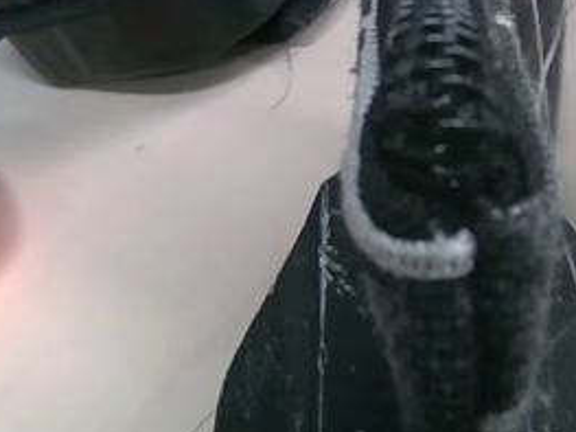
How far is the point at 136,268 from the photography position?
0.967ft

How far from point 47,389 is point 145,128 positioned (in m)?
0.152

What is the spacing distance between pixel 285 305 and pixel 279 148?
25.3cm

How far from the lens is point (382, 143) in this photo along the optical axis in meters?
0.060

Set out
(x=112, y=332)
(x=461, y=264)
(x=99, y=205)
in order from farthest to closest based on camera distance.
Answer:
(x=99, y=205)
(x=112, y=332)
(x=461, y=264)

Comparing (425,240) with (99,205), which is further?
(99,205)

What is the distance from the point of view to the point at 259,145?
13.01 inches

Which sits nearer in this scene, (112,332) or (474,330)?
(474,330)

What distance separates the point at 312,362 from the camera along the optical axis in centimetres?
6.7

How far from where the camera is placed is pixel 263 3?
362mm

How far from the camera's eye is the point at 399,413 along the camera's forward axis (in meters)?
0.062

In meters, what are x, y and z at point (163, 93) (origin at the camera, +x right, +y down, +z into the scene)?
(-0.059, -0.059, 0.412)

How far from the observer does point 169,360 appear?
0.249 m

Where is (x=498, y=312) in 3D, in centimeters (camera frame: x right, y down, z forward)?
(1.4, 0.6, 5.7)

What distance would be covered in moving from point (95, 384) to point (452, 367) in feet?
0.689

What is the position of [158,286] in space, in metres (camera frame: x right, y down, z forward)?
(-0.041, 0.022, 0.282)

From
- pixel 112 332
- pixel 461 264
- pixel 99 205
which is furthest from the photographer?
pixel 99 205

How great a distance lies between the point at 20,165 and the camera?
407 mm

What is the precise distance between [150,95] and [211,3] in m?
0.074

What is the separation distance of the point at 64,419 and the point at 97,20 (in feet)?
0.690

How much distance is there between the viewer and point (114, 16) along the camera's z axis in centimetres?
38.5
